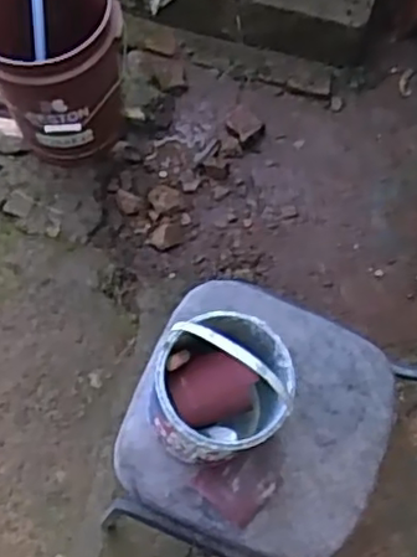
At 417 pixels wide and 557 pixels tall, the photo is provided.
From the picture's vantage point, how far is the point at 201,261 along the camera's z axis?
1.81 meters

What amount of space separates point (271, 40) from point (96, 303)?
0.81 metres

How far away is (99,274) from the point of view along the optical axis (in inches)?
68.20

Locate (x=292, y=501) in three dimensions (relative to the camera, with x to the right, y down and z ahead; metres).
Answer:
(0.127, 0.339, 1.142)

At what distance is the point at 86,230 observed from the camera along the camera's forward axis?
1798mm

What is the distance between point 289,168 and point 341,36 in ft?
1.09

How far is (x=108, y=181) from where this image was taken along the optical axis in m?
1.85

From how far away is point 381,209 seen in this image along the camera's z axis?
183.2 centimetres

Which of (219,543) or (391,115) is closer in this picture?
(219,543)

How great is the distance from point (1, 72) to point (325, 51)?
83.8 cm

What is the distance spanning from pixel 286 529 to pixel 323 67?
1.25 m

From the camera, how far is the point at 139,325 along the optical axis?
168.6 cm

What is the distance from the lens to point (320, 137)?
6.376ft

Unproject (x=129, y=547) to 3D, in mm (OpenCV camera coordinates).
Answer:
(-157, 539, 1501)

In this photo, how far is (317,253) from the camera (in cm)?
180.7

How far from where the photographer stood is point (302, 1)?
1.88 m

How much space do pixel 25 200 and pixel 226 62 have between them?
0.61 meters

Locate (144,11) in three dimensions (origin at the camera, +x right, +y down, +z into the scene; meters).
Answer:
(-0.164, -0.681, 2.027)

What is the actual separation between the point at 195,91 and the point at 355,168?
44.2cm

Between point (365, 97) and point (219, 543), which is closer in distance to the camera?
point (219, 543)
